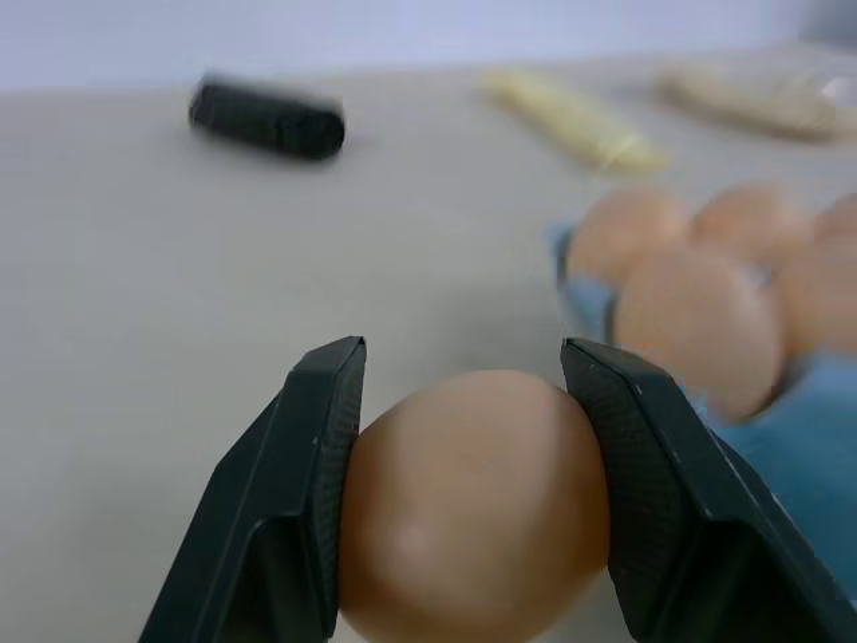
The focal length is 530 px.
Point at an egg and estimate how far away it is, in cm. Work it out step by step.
Location: (694, 314)
Edge pixels: (635, 272), (779, 374)
Apparent size = sqrt((779 - 635)^2 + (374 - 272)^2) = 176 px
Actual size ≈ 4.2 cm
Depth = focal length * actual size / apparent size = 530 * 4.2 / 176 = 12.6 cm
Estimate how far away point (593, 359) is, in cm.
8.6
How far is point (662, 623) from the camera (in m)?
0.06
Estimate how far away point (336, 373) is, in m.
0.08
